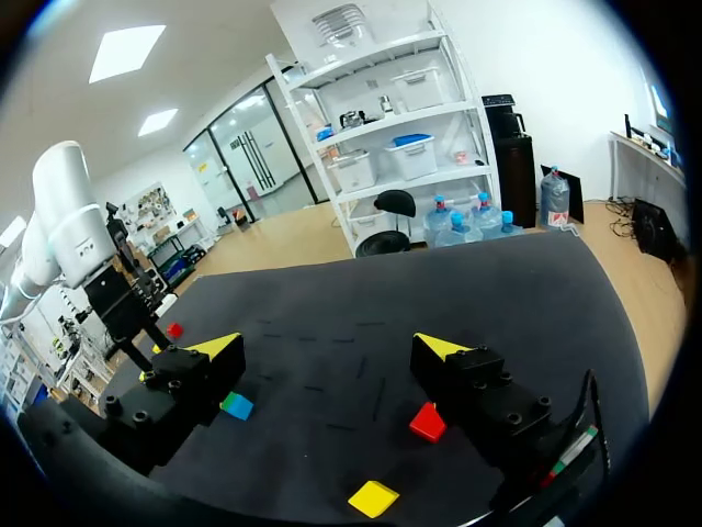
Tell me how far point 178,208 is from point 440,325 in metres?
4.88

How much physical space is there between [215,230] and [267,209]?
145.0 cm

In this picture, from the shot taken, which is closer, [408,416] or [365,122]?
[408,416]

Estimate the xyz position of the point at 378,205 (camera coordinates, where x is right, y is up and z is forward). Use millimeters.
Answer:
(255, 287, 1306)

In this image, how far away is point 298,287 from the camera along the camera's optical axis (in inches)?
19.46

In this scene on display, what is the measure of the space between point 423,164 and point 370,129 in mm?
397

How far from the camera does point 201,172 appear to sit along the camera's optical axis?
410.0 centimetres

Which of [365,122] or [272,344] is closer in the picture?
[272,344]

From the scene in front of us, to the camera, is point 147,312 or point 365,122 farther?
point 365,122

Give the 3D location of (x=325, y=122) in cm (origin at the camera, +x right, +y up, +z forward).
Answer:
(-8.1, 111.9, 172.4)

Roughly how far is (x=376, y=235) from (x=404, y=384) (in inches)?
47.22

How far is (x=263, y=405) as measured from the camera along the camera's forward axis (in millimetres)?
266

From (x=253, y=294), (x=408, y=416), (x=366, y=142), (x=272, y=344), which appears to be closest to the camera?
(x=408, y=416)

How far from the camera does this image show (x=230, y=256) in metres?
3.26

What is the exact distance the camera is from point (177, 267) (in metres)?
3.26

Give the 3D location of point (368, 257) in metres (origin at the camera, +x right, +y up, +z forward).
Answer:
(0.070, -0.004, 0.488)

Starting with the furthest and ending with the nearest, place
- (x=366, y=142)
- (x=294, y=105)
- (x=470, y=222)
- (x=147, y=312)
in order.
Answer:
(x=366, y=142)
(x=294, y=105)
(x=470, y=222)
(x=147, y=312)

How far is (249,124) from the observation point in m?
3.21

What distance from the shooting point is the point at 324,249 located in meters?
2.33

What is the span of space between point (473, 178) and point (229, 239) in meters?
4.00

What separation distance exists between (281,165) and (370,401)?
3804 millimetres

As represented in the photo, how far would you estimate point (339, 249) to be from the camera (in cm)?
222.2

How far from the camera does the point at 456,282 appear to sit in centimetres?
33.2
